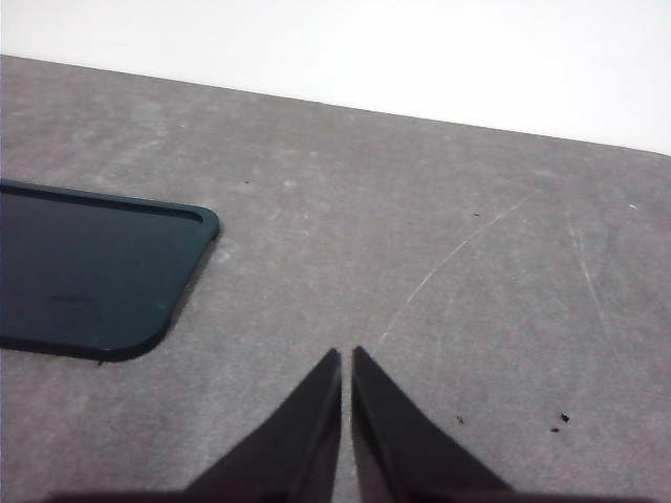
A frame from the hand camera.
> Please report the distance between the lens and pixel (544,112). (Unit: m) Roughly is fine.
The depth of pixel (544,112) is 0.67 meters.
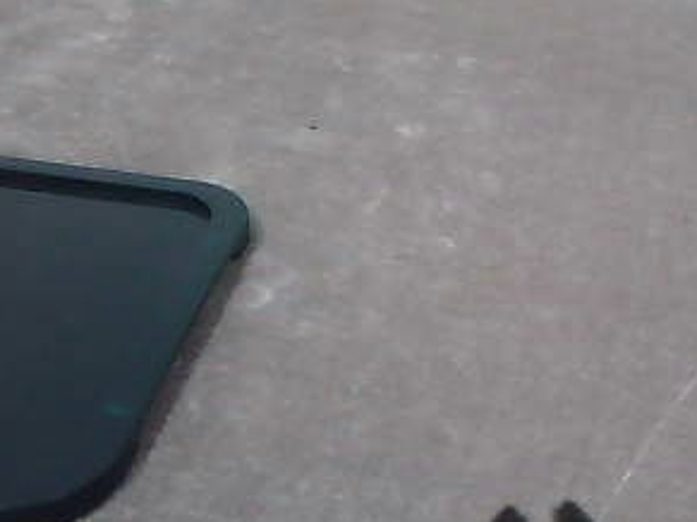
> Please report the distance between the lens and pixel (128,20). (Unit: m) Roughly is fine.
The depth of pixel (128,20) is 0.54 meters.
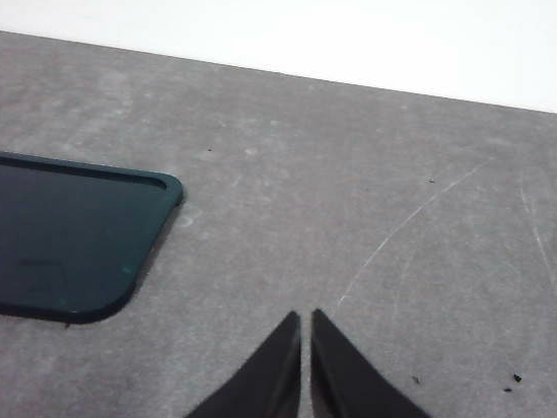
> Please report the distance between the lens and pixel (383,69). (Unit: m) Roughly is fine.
The depth of pixel (383,69) is 0.66 meters.
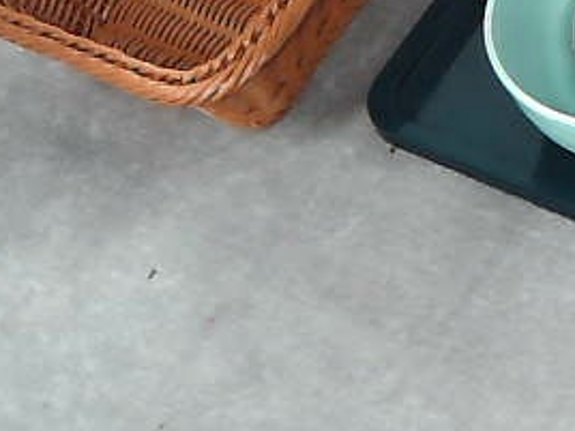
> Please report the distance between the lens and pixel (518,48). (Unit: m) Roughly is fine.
The depth of pixel (518,48) is 0.37 meters.
